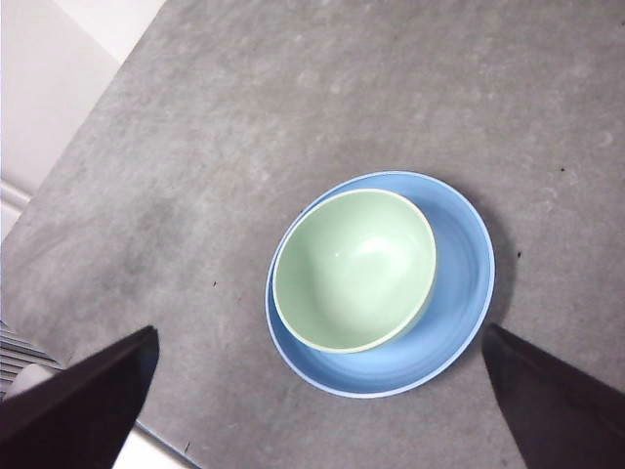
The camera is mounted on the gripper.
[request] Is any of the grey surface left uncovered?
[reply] Yes, most of the grey surface is bare.
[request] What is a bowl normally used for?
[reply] Holding food
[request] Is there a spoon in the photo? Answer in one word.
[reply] No
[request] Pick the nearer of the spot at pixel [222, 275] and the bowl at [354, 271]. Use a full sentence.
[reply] Of the spot at pixel [222, 275] and the bowl at [354, 271], the camera is closer to the bowl at [354, 271].
